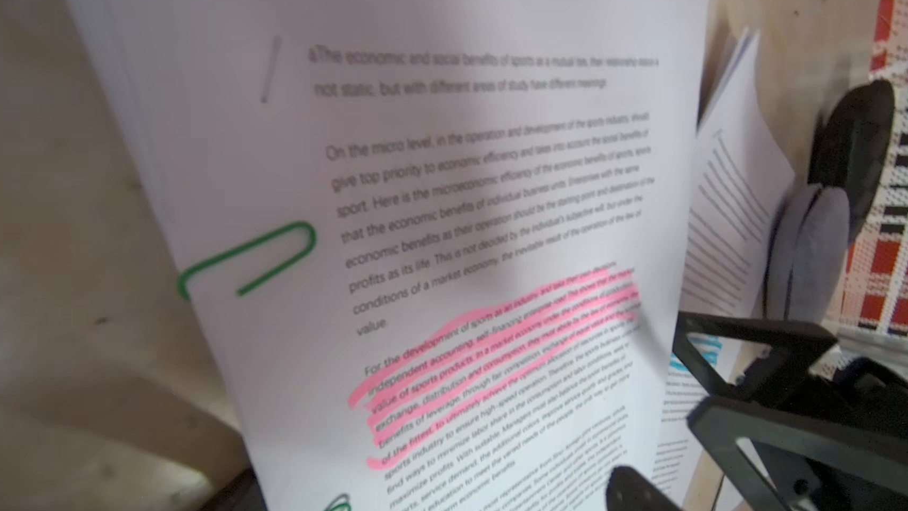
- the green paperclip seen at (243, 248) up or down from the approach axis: up
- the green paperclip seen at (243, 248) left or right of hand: left
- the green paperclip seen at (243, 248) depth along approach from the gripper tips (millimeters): 15
